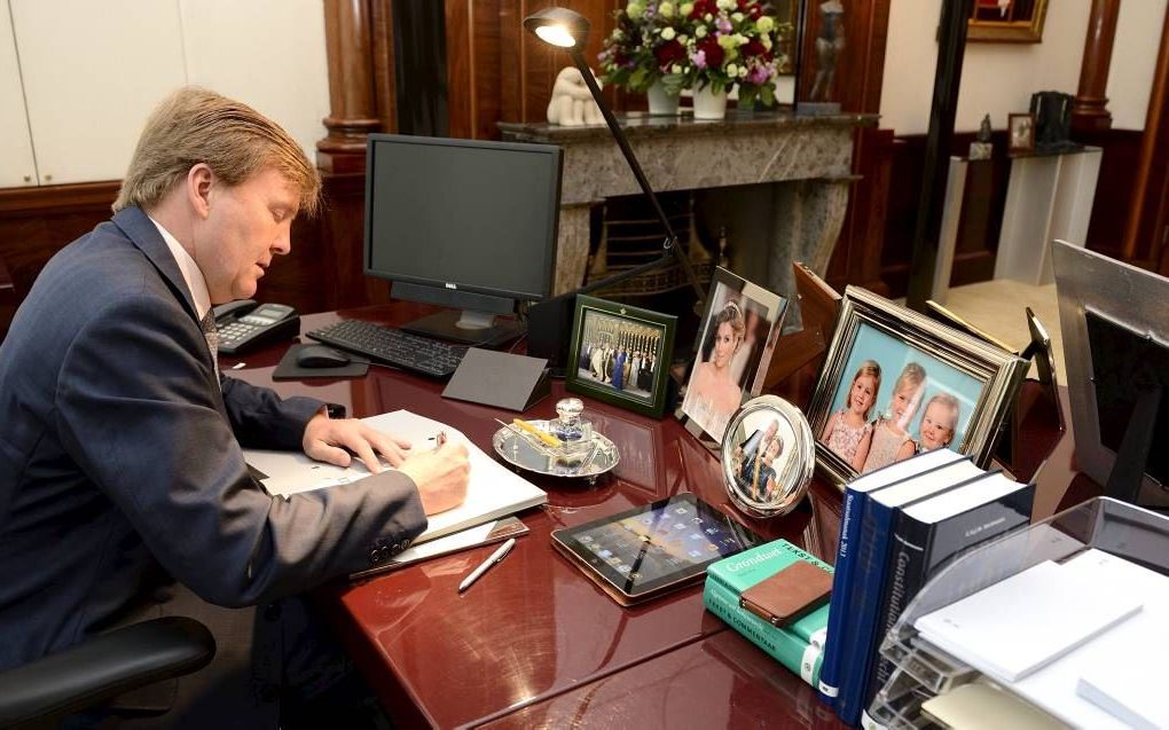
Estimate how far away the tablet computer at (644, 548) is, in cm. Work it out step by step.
Opposite edges: (551, 534), (762, 542)
Actual size across the view: about 25.4 cm
Apparent size = sqrt((762 - 551)^2 + (542 - 534)^2) = 211 px
Focal length: about 890 px
Distance = focal length * actual size / apparent size = 890 * 25.4 / 211 = 107.1 cm
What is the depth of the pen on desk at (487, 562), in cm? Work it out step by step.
Opposite edges: (458, 591), (516, 538)
Actual size across the view: about 9.3 cm
Apparent size = sqrt((516 - 458)^2 + (591 - 538)^2) = 79 px
Distance = focal length * actual size / apparent size = 890 * 9.3 / 79 = 104.8 cm
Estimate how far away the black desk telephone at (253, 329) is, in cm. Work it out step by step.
Opposite edges: (217, 341), (299, 314)
Actual size across the view: about 18.3 cm
Apparent size = sqrt((299 - 217)^2 + (341 - 314)^2) = 86 px
Distance = focal length * actual size / apparent size = 890 * 18.3 / 86 = 189.4 cm
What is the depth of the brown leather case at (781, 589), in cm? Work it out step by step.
Opposite edges: (754, 614), (830, 572)
Actual size across the view: about 8.8 cm
Apparent size = sqrt((830 - 754)^2 + (614 - 572)^2) = 87 px
Distance = focal length * actual size / apparent size = 890 * 8.8 / 87 = 90.0 cm
